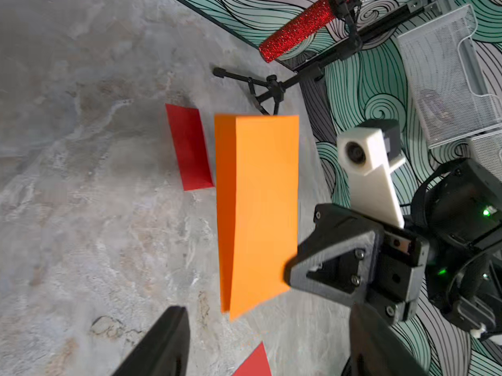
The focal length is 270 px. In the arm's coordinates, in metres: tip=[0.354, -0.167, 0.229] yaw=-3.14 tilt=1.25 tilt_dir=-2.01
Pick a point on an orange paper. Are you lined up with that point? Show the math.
Orange paper: at (256, 142)
Spot straight below the gripper: (40, 336)
Offset right in the image ≈ 0.014 m
Offset up in the image ≈ 0.091 m
Image right, in the arm's axes = (cos(yaw), sin(yaw)) = (cos(-3.14), sin(-3.14)) = (-1.000, -0.002)
Image up, in the arm's axes = (-sin(yaw), cos(yaw)) = (0.002, -1.000)
Move = offset right * image right + offset up * image up = 0.014 * (-1.000, -0.002) + 0.091 * (0.002, -1.000) = (-0.014, -0.091) m
New position = tip + move = (0.354, -0.167) + (-0.014, -0.091) = (0.340, -0.258) m
Distance to move = sqrt((-0.014)^2 + (-0.091)^2) = 0.092 m
Lined up (within 0.02 m)? 0.092 >= 0.02, so no
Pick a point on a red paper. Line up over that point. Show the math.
Red paper: at (186, 127)
Spot straight below the gripper: (40, 336)
Offset right in the image ≈ 0.086 m
Offset up in the image ≈ 0.253 m
Image right, in the arm's axes = (cos(yaw), sin(yaw)) = (cos(-3.14), sin(-3.14)) = (-1.000, -0.002)
Image up, in the arm's axes = (-sin(yaw), cos(yaw)) = (0.002, -1.000)
Move = offset right * image right + offset up * image up = 0.086 * (-1.000, -0.002) + 0.253 * (0.002, -1.000) = (-0.085, -0.253) m
New position = tip + move = (0.354, -0.167) + (-0.085, -0.253) = (0.269, -0.420) m
Distance to move = sqrt((-0.085)^2 + (-0.253)^2) = 0.267 m
Lined up before moving (within 0.02 m)? 0.267 >= 0.02, so no
